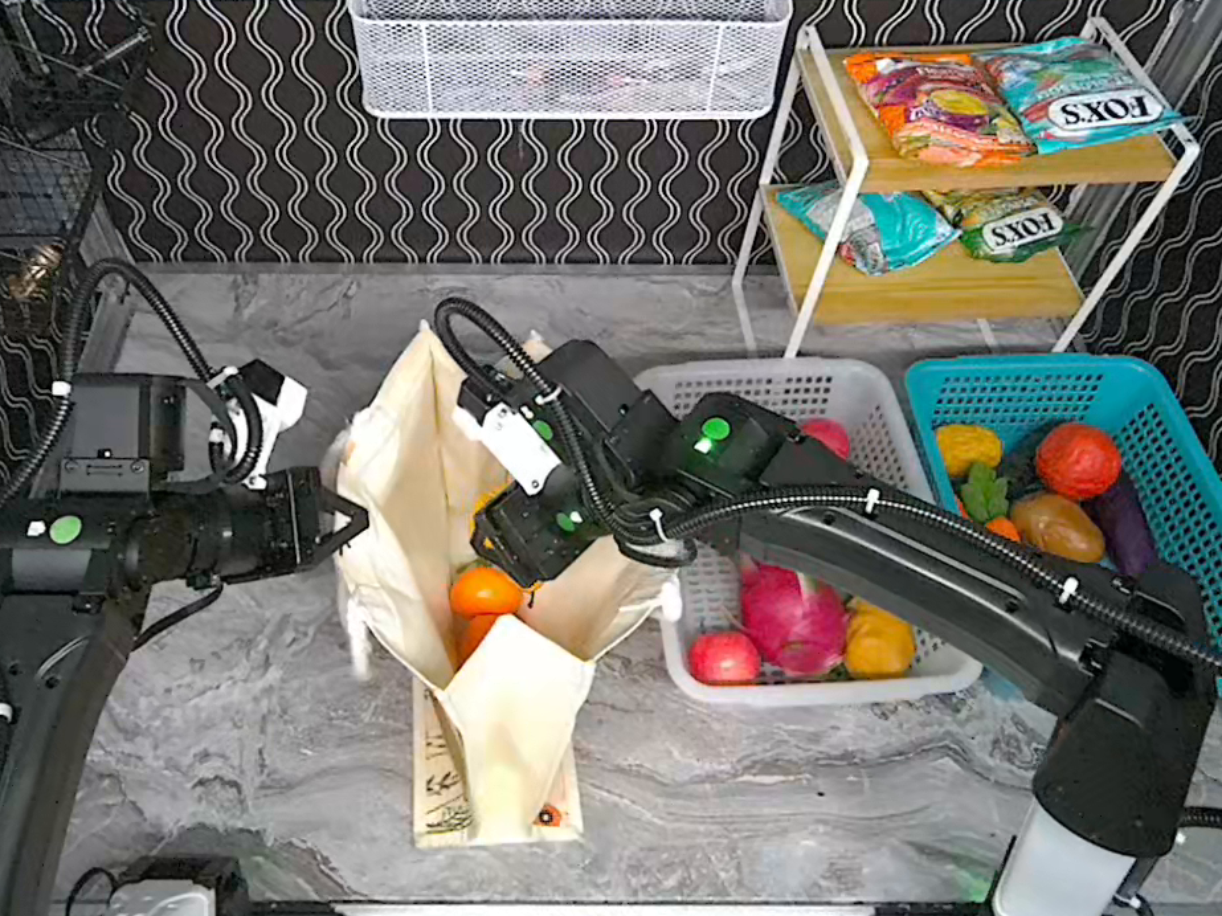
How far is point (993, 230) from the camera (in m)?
1.007
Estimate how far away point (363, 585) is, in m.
0.703
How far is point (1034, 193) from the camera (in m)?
1.040
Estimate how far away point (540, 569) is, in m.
0.677
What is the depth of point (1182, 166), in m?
0.835
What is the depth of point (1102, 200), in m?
1.147
